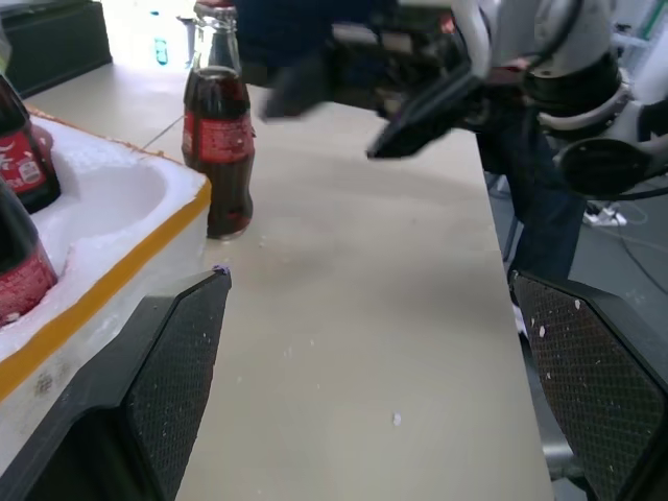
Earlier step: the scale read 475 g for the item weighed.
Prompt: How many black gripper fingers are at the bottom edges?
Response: Two fingers

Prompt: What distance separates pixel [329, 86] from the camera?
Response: Approx. 0.29 m

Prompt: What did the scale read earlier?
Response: The scale read 475 g.

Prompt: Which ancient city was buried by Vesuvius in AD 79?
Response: Pompeii

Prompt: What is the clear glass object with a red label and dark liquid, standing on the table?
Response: It is a bottle of cola.

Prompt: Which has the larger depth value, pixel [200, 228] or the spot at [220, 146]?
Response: The spot at [220, 146]

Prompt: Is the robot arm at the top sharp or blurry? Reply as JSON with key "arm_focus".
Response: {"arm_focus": "blurry"}

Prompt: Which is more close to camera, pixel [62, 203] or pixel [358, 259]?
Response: Pixel [62, 203]

